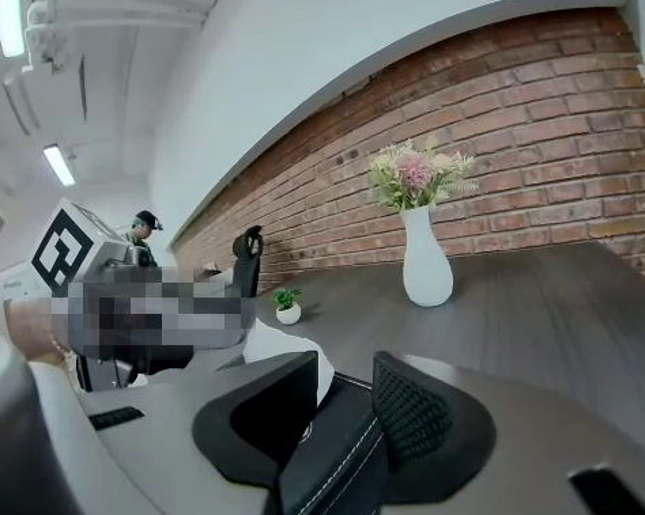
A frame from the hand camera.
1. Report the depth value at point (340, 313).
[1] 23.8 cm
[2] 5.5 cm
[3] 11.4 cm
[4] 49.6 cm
4
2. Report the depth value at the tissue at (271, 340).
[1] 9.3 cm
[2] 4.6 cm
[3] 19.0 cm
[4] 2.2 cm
3
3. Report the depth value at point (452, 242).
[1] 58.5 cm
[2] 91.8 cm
1
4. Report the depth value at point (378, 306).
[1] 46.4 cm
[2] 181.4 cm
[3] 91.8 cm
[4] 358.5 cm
1
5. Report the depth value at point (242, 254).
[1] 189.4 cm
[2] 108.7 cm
2
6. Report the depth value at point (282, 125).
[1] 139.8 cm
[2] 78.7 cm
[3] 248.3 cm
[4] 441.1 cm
2
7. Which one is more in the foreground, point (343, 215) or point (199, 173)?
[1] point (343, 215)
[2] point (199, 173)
1
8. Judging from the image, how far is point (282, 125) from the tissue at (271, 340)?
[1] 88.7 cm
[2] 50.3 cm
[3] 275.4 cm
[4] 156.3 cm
1
